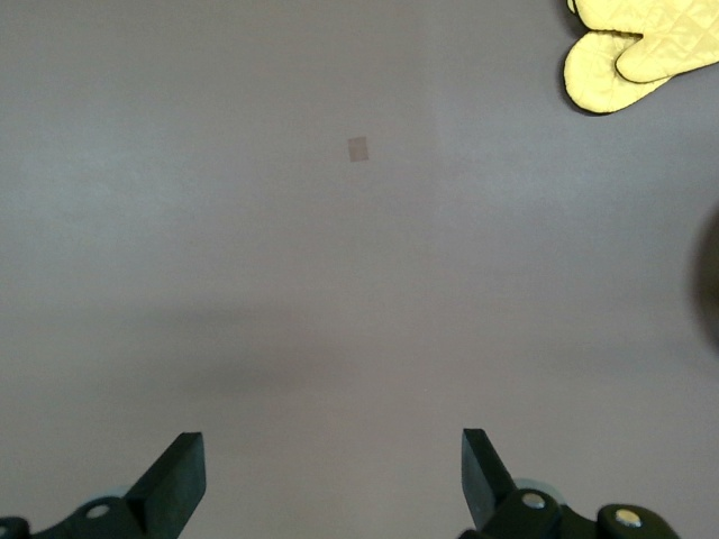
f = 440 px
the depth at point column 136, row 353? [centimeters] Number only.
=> 59.5
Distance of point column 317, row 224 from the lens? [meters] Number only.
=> 0.566
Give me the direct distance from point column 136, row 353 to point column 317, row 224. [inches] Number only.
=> 12.1
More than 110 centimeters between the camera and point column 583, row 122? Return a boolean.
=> False
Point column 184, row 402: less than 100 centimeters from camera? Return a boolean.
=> True
